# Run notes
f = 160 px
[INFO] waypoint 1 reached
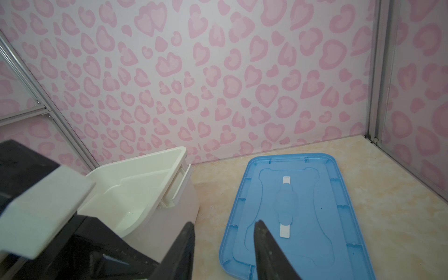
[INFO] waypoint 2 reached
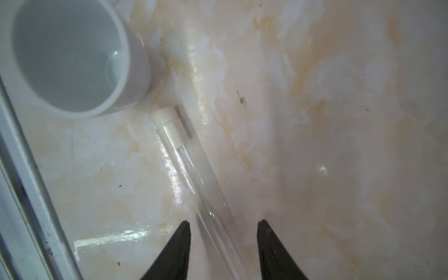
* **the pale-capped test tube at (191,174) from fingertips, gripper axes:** 0.8 inches to the left / 0.9 inches up / 0.9 inches forward
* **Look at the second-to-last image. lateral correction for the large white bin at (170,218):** Left
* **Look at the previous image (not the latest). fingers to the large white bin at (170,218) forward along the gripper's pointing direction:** 5.7 inches
